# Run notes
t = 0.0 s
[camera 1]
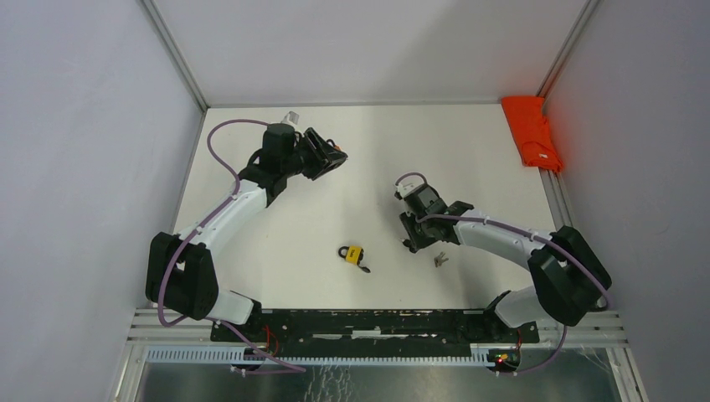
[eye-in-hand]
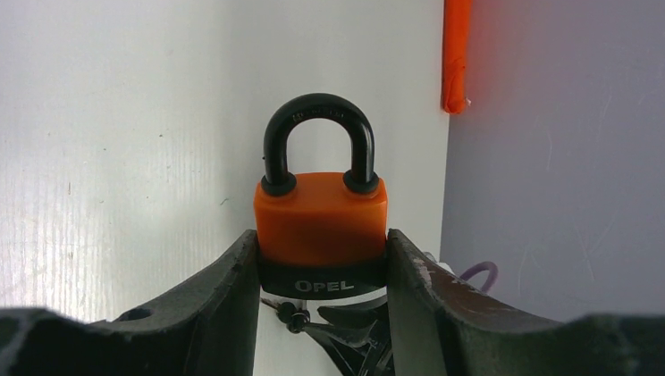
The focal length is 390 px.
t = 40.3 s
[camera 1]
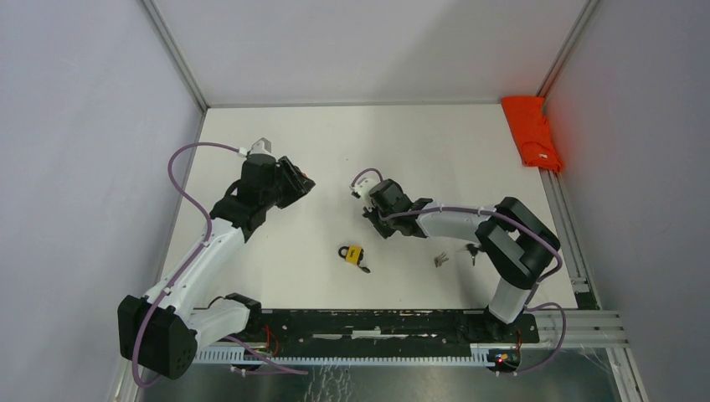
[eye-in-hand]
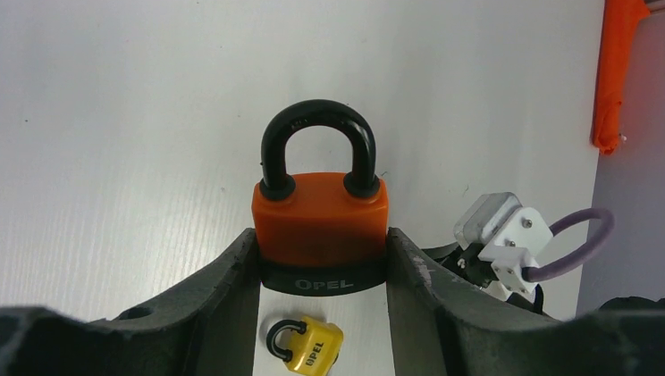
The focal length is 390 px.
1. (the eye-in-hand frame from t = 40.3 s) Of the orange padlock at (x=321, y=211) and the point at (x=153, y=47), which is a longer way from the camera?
That's the point at (x=153, y=47).
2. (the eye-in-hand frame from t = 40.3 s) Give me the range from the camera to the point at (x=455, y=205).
18.2 inches from the camera.
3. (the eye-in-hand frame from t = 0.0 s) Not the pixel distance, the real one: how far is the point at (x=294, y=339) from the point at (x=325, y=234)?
Just about 14.0 inches.
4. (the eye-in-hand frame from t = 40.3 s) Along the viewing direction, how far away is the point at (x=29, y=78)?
The point at (x=29, y=78) sits about 8.8 inches away.
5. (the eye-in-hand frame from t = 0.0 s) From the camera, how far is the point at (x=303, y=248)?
4.9 inches.
